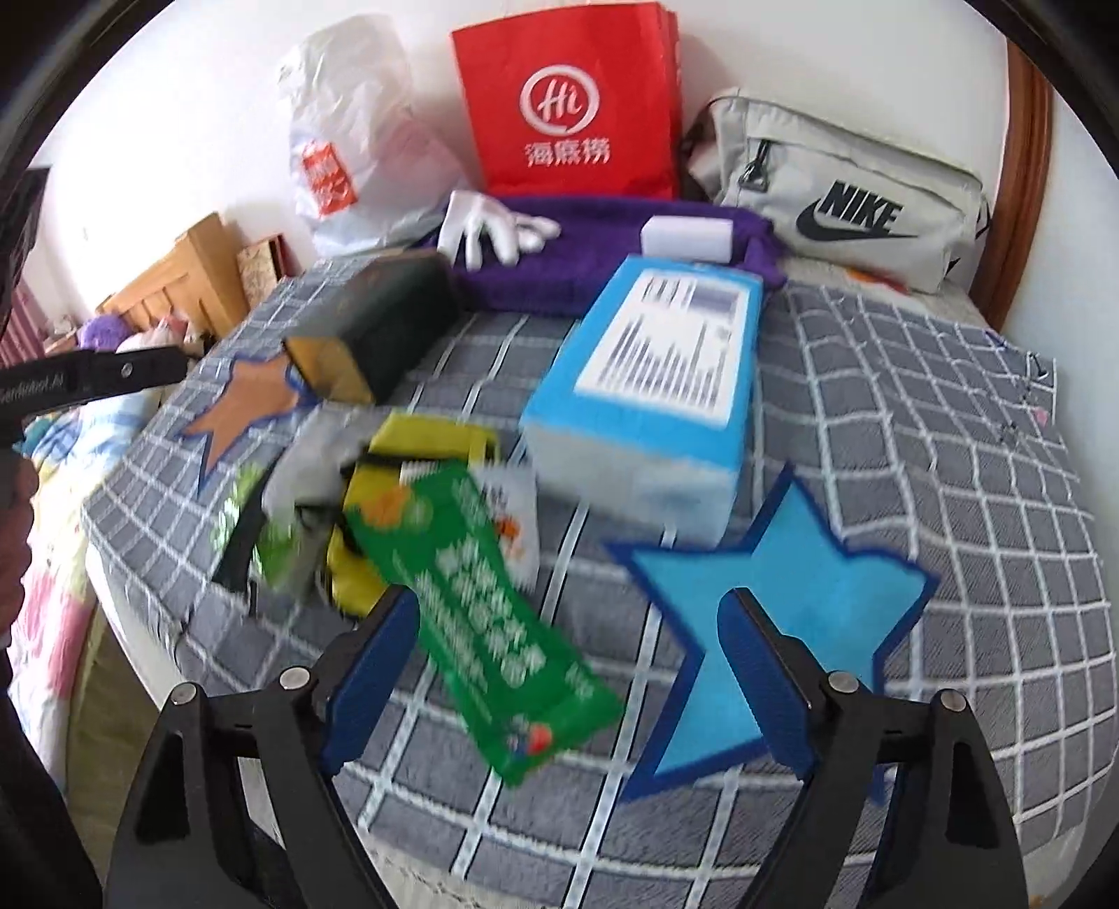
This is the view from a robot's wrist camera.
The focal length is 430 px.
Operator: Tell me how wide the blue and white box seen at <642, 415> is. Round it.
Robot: About 9 cm across.
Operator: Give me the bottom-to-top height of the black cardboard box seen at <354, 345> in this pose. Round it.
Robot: Its top is 6 cm up.
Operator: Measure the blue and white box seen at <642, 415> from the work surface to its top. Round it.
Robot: It stands 6 cm high.
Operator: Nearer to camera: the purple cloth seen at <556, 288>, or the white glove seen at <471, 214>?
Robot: The purple cloth, by the look of it.
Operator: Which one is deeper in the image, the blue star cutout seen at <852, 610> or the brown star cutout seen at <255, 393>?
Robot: The brown star cutout is farther.
